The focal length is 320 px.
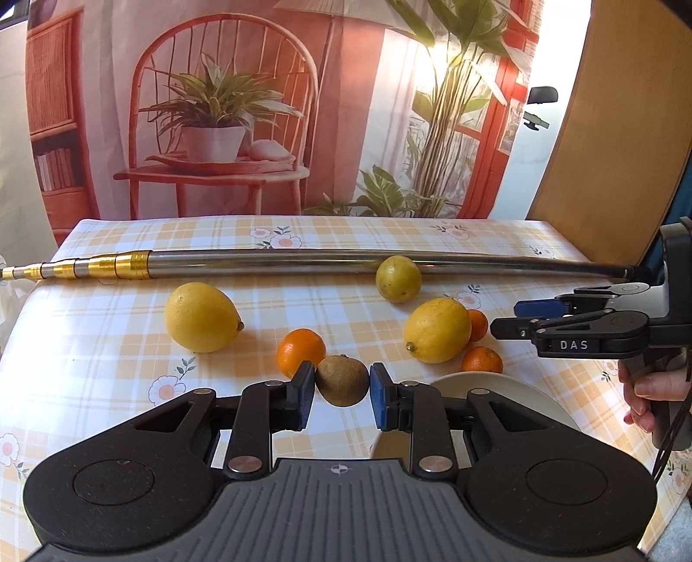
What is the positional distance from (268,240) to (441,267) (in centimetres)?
21.2

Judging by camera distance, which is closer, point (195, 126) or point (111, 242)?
point (111, 242)

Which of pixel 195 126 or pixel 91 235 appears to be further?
pixel 195 126

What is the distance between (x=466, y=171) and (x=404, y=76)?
28.6cm

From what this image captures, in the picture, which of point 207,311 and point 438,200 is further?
point 438,200

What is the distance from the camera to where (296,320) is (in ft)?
0.976

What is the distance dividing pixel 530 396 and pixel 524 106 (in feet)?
2.402

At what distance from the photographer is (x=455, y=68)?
0.555 meters

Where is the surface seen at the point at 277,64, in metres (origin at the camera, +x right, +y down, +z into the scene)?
(-0.126, -0.452, 0.519)

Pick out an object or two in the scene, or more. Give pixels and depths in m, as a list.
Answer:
- lemons [201, 317]: 0.224 m
- counter [107, 358]: 0.224 m
- brown fruit [342, 381]: 0.137 m
- polished metal pole [302, 261]: 0.331 m

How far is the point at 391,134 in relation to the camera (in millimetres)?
659

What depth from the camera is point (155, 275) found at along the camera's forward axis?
0.299 m

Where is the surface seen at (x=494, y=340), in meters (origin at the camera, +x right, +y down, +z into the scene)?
(0.163, 0.051, 0.313)

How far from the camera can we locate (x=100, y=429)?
0.581ft

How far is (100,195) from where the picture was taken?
0.607 metres

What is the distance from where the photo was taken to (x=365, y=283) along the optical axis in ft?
1.158

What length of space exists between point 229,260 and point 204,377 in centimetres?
12.8

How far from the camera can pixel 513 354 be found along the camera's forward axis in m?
0.300
